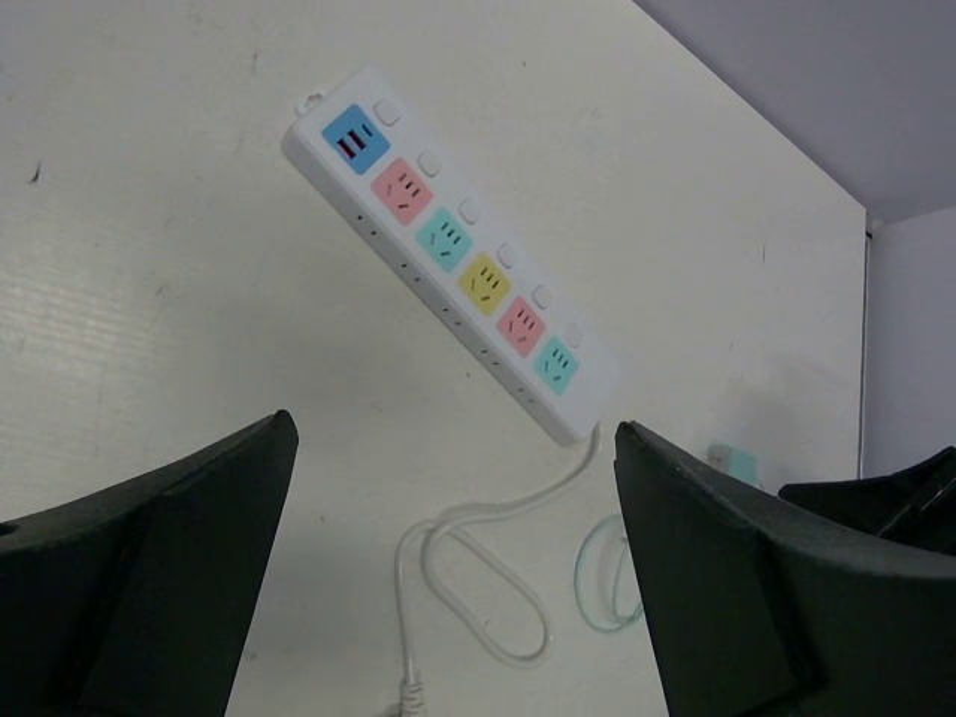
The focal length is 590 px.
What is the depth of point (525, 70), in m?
0.48
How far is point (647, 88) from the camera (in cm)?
56.9
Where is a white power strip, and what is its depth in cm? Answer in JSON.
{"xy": [360, 145], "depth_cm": 36.3}
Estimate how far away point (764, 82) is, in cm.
63.9
